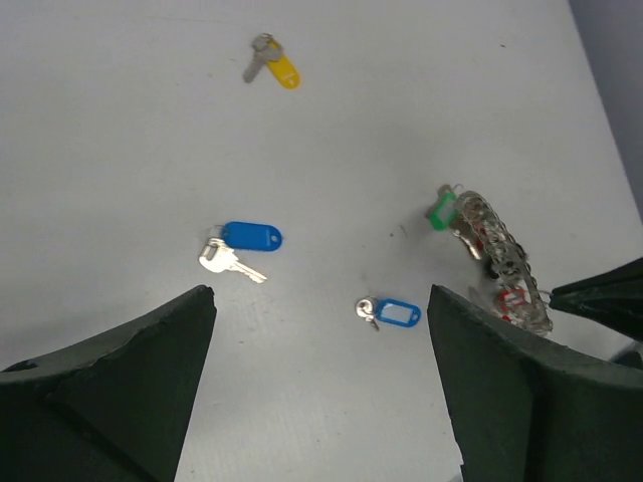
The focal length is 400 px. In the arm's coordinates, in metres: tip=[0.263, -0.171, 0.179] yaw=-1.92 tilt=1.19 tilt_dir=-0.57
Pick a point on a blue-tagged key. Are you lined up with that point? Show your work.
Blue-tagged key: pixel (251, 236)
Where the gripper would land if it went straight down: (216, 318)
Offset right in the image ≈ 0.020 m
Offset up in the image ≈ 0.063 m
Image right, in the arm's axes = (cos(yaw), sin(yaw)) = (cos(-1.92), sin(-1.92)) = (-0.342, -0.940)
Image up, in the arm's axes = (-sin(yaw), cos(yaw)) = (0.940, -0.342)
Move = offset right * image right + offset up * image up = 0.020 * (-0.342, -0.940) + 0.063 * (0.940, -0.342) = (0.052, -0.040) m
Goal = tip + move = (0.263, -0.171) + (0.052, -0.040) = (0.315, -0.211) m
Length of the move = sqrt(0.052^2 + (-0.040)^2) = 0.066 m
Lined up (within 0.02 m)? 0.066 >= 0.02, so no
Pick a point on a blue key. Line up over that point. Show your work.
Blue key: pixel (394, 311)
Where the gripper would land if it went straight down: (216, 318)
Offset right in the image ≈ 0.158 m
Offset up in the image ≈ 0.013 m
Image right, in the arm's axes = (cos(yaw), sin(yaw)) = (cos(-1.92), sin(-1.92)) = (-0.342, -0.940)
Image up, in the arm's axes = (-sin(yaw), cos(yaw)) = (0.940, -0.342)
Move = offset right * image right + offset up * image up = 0.158 * (-0.342, -0.940) + 0.013 * (0.940, -0.342) = (-0.042, -0.153) m
Goal = tip + move = (0.263, -0.171) + (-0.042, -0.153) = (0.221, -0.324) m
Length of the move = sqrt((-0.042)^2 + (-0.153)^2) = 0.159 m
Lined up to begin with (within 0.02 m)? 0.159 >= 0.02, so no
